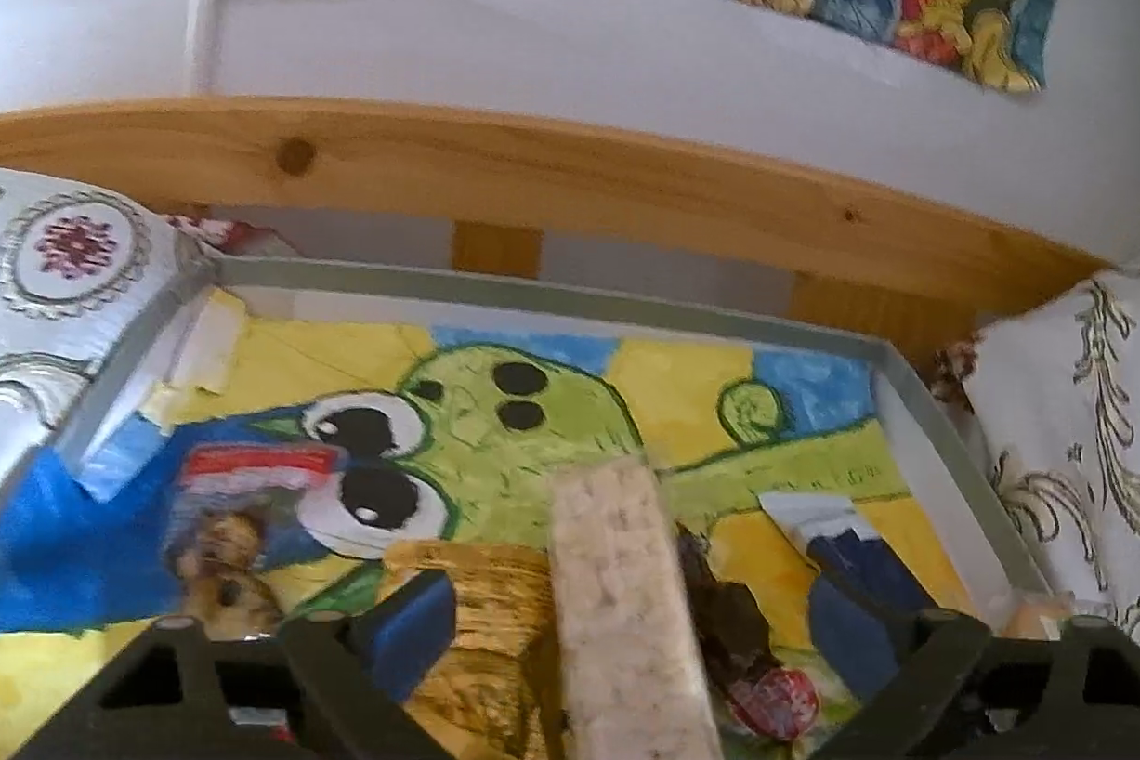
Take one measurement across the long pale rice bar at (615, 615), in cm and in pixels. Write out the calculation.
Actual size ≈ 3.7 cm
Opposite edges: (557, 621), (689, 609)
Size in the image = √((689 - 557)² + (621 - 609)²) = 133 px
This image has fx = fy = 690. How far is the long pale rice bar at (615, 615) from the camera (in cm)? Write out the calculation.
Distance from the camera = focal length × actual size / size in the image = 690 × 3.7 / 133 = 19.2 cm
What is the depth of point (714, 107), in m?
0.374
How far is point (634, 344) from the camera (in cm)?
32.9
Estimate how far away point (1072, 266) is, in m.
0.371
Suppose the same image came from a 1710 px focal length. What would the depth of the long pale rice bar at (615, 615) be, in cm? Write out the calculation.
Distance from the camera = focal length × actual size / size in the image = 1710 × 3.7 / 133 = 47.6 cm
